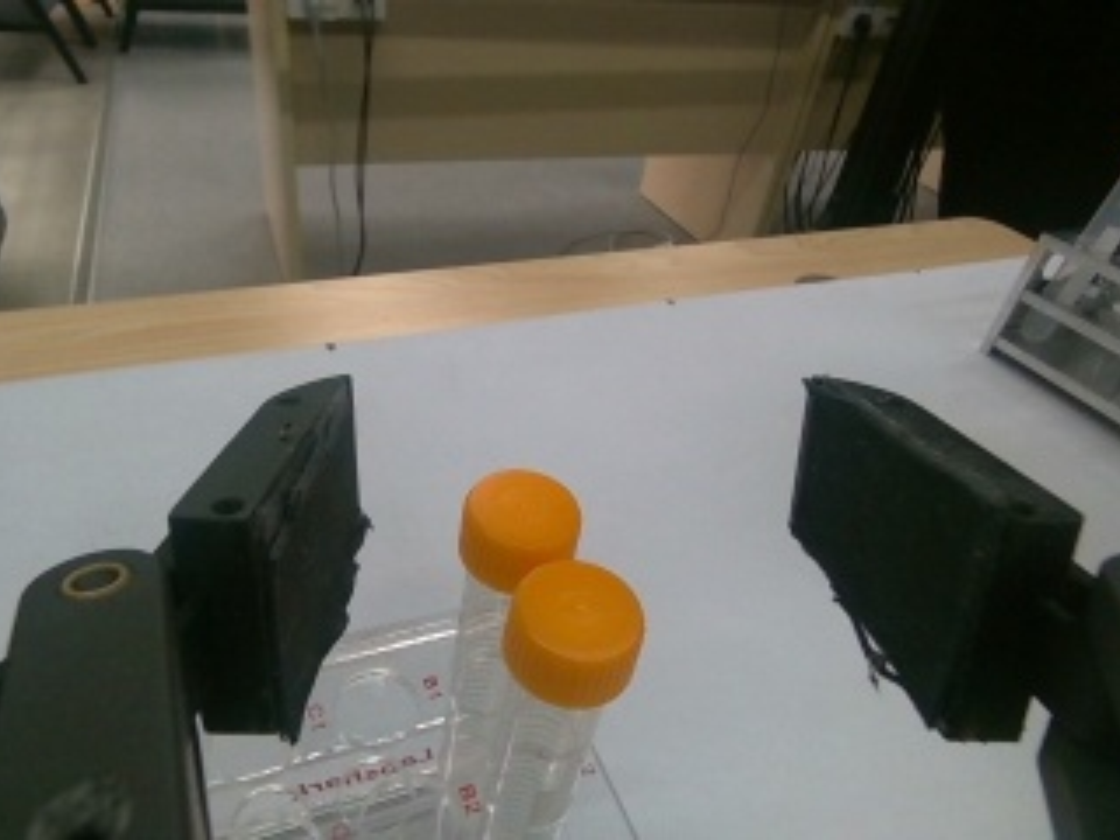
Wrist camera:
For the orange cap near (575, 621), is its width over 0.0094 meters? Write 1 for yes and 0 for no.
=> 1
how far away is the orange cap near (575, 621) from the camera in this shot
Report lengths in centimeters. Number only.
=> 11.3
